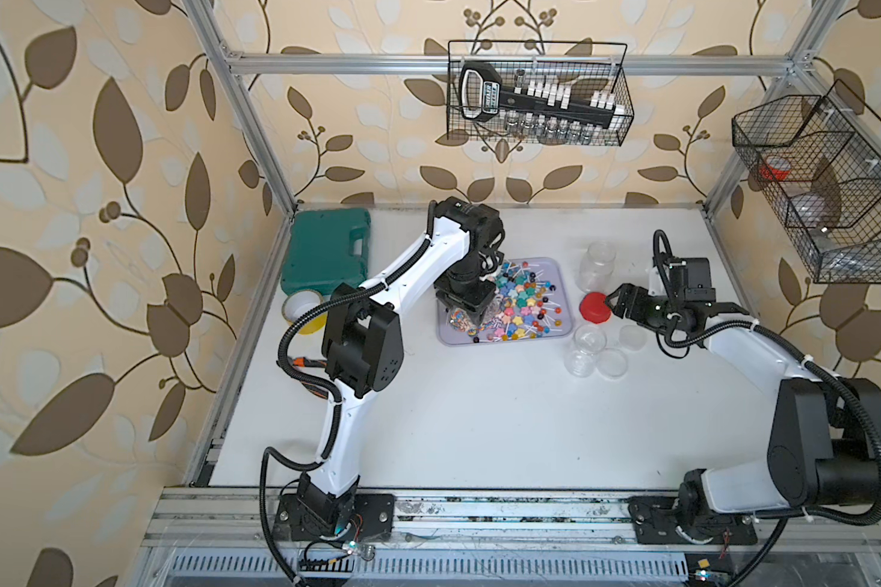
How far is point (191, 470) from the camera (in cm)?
85.4
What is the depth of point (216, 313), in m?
0.944
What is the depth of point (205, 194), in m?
0.915
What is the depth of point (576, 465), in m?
0.823
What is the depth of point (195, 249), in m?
0.868
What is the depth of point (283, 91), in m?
0.998
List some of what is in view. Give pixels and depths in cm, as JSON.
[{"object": "clear candy jar", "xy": [596, 266], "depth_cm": 97.5}, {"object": "clear jar colourful candies", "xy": [590, 340], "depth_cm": 86.1}, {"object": "clear plastic jar lid", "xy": [611, 362], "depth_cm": 95.0}, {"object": "black socket set rail", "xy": [482, 91], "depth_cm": 86.7}]
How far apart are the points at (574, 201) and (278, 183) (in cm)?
80.7
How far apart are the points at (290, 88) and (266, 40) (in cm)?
10.8
